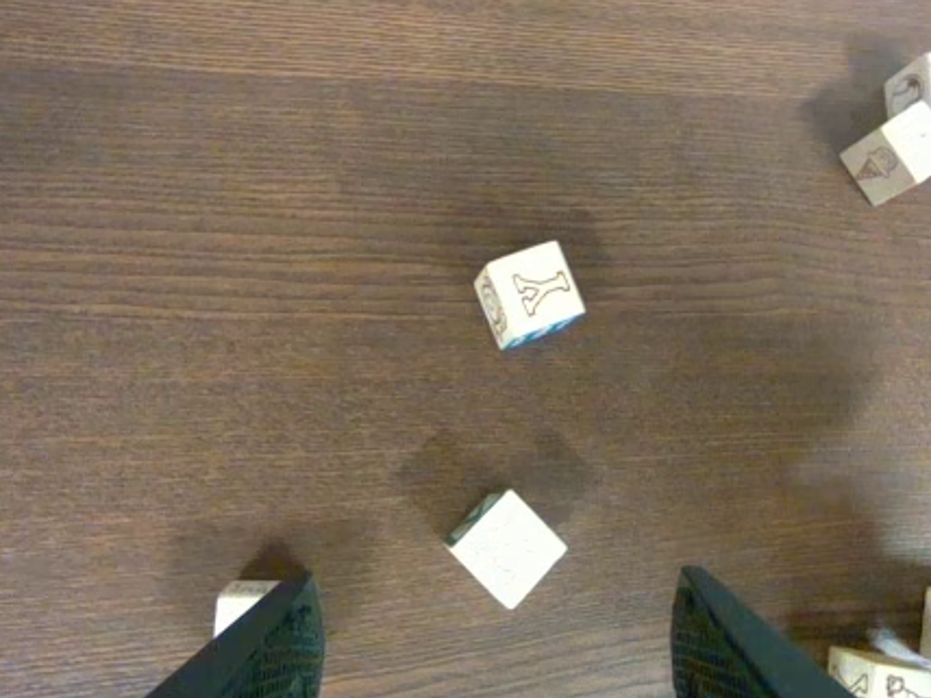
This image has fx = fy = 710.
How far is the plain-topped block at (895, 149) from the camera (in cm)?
31.7
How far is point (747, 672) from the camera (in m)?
0.067
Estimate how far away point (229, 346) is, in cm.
27.2
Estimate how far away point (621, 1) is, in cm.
33.2
